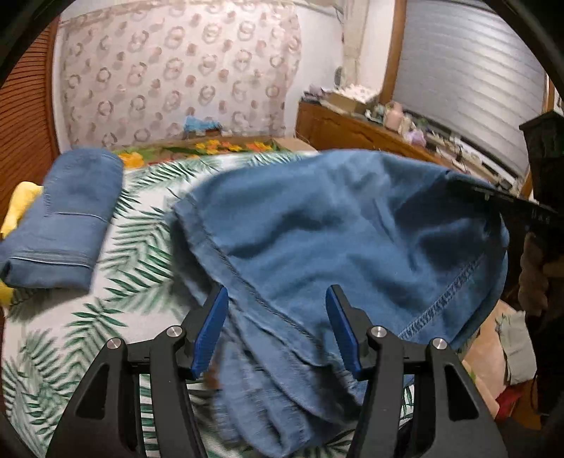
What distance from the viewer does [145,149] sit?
1.04 m

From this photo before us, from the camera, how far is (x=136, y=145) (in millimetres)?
1479

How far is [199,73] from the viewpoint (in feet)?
4.37

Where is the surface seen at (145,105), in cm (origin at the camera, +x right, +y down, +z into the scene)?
(-108.4, -107.7, 130.4)

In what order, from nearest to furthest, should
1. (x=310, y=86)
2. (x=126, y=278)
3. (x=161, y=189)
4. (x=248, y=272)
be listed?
(x=248, y=272), (x=126, y=278), (x=161, y=189), (x=310, y=86)

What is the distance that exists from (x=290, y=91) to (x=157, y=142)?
1314 mm

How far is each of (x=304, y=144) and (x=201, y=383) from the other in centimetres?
148.3

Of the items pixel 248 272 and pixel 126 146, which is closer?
pixel 248 272

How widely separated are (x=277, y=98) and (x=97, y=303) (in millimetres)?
2110

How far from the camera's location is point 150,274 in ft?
0.61

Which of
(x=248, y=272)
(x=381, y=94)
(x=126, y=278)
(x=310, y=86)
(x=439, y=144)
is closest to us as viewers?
(x=248, y=272)

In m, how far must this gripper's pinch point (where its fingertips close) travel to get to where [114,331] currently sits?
0.15

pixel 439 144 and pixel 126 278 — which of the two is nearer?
pixel 126 278

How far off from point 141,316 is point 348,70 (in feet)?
7.49

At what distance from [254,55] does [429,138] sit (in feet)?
5.19

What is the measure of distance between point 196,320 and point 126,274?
6.02 inches

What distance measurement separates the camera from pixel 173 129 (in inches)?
61.37

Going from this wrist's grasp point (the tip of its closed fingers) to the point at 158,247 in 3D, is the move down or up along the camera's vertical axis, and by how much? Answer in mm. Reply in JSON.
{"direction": "up", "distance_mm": 23}

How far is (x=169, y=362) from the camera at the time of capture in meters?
0.06

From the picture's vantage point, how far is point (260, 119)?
1.83 metres

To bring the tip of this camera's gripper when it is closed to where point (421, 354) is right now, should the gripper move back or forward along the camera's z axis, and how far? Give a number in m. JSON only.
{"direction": "back", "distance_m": 0.069}

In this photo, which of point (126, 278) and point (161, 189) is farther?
point (161, 189)

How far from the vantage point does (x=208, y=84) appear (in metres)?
1.43

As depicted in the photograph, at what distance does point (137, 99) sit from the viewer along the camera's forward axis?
1231 millimetres

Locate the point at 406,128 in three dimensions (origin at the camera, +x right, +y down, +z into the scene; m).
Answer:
(0.925, -0.776, 1.210)

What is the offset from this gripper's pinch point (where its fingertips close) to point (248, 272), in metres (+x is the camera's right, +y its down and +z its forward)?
(-0.019, -0.010, 0.017)

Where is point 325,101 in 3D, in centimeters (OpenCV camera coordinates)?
(42.9, -120.0, 162.6)
